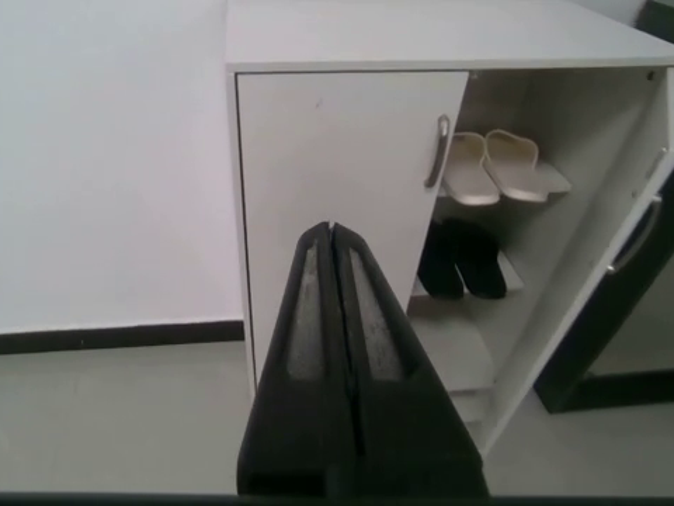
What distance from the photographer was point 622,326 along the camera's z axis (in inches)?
31.03

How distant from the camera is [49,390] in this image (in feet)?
2.931

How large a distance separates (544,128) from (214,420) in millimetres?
781

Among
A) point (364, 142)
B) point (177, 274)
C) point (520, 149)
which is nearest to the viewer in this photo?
point (364, 142)

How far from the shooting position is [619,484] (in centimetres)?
90.5

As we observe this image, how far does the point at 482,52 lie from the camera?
1.508 feet

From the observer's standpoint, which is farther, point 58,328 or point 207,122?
point 58,328

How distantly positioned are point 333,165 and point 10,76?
49.1cm

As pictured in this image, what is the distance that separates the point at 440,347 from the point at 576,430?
0.339 m

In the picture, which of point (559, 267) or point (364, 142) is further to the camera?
point (559, 267)

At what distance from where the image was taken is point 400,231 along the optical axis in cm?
57.3

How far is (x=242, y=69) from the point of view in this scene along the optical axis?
1.301 ft

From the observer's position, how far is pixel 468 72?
456 millimetres

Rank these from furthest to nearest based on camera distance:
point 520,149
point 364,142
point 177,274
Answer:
point 177,274 > point 520,149 > point 364,142

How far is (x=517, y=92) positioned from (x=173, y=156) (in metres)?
0.565

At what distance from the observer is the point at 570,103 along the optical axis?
0.660 metres

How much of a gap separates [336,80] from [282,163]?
0.319 ft

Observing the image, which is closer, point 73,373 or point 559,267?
point 559,267

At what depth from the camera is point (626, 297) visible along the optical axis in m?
0.750

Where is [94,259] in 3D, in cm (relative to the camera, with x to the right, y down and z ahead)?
(-45.8, 1.2, 82.3)

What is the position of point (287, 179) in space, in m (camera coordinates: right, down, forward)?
(-0.054, -0.078, 0.484)

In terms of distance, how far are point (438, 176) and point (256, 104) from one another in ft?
0.730

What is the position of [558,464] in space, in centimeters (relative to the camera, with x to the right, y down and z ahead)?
(42.4, 40.9, 91.6)
